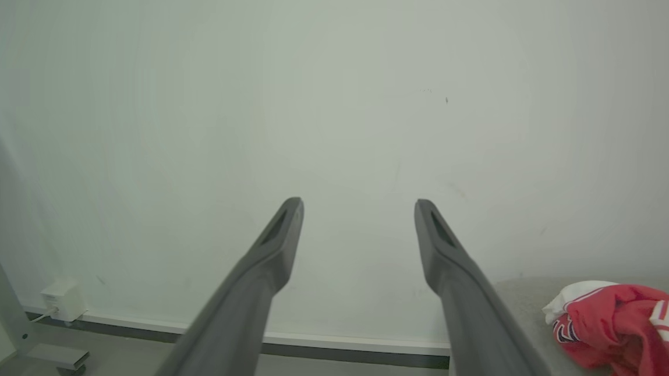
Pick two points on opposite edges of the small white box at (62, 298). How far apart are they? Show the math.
True size ≈ 11.8 cm
Endpoints: (56, 282), (72, 321)
Apparent size = √((72 - 56)² + (321 - 282)²) = 42 px
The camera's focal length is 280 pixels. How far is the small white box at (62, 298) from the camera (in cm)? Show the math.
Depth = focal length · true size / apparent size = 280 · 11.8 / 42 = 78.7 cm
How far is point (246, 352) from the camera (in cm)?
6.3
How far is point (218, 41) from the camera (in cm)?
50.4
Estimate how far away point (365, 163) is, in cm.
53.3
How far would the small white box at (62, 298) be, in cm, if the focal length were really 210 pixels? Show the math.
Depth = focal length · true size / apparent size = 210 · 11.8 / 42 = 59.0 cm
